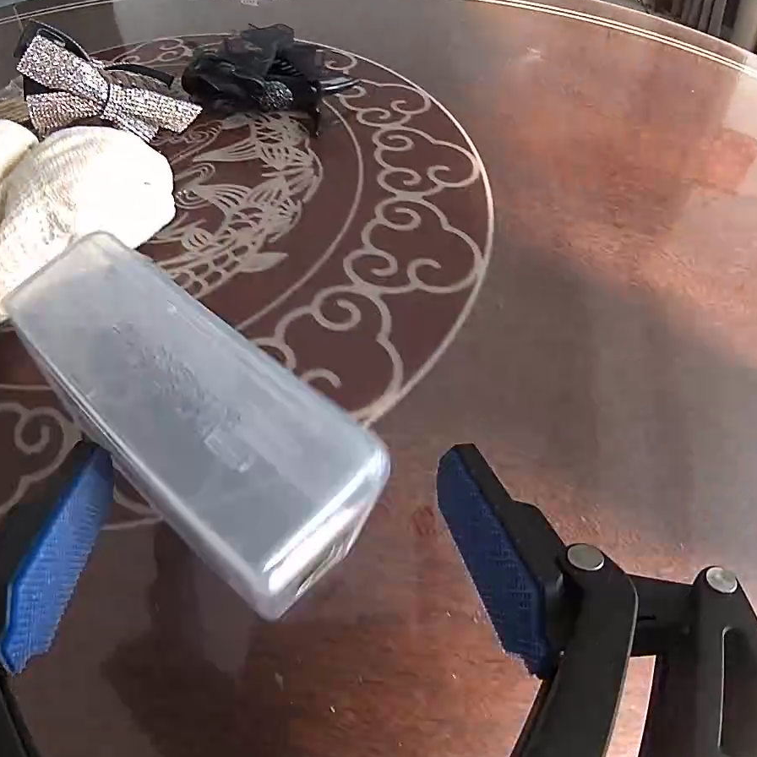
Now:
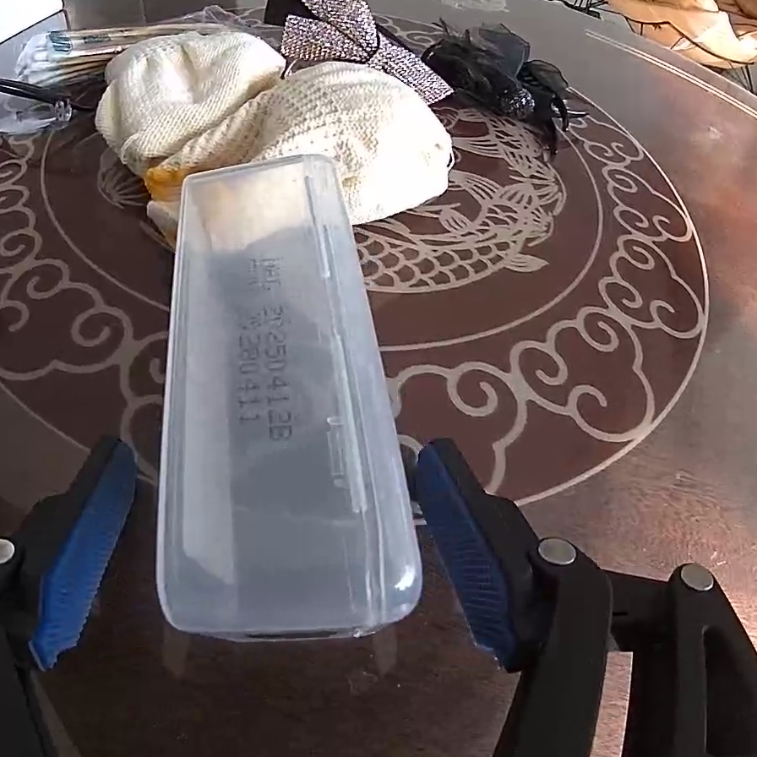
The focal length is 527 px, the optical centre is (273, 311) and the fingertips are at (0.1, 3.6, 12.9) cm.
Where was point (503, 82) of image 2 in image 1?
[252, 84]
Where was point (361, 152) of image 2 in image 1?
[66, 215]
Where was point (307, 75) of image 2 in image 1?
[35, 152]
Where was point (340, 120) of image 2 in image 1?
[45, 193]
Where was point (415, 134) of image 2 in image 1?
[117, 182]
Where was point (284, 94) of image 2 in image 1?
[13, 178]
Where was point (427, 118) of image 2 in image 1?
[139, 158]
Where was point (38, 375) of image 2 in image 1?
out of view
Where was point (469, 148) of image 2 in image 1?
[225, 157]
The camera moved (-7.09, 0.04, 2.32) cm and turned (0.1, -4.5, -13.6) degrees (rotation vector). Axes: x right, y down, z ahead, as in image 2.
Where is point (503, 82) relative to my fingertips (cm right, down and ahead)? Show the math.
In image 1: (252, 84)
Lens distortion: too large to triangulate
Estimated depth ≈ 20.4 cm
Right of the camera ≈ 10.3 cm
Down from the camera ≈ -10.3 cm
Offset = (right, down, depth) − fingertips = (10.3, -10.3, 20.4) − (0.1, 3.6, 12.9) = (10.2, -13.9, 7.5) cm
Would closing now pinch that exact spot? no
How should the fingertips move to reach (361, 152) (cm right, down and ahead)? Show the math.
In image 1: (66, 215)
Lens distortion: too large to triangulate
Estimated depth ≈ 14.3 cm
Right of the camera ≈ 2.5 cm
Down from the camera ≈ -4.5 cm
Offset = (right, down, depth) − fingertips = (2.5, -4.5, 14.3) − (0.1, 3.6, 12.9) = (2.4, -8.1, 1.4) cm
Would closing now pinch that exact spot? no
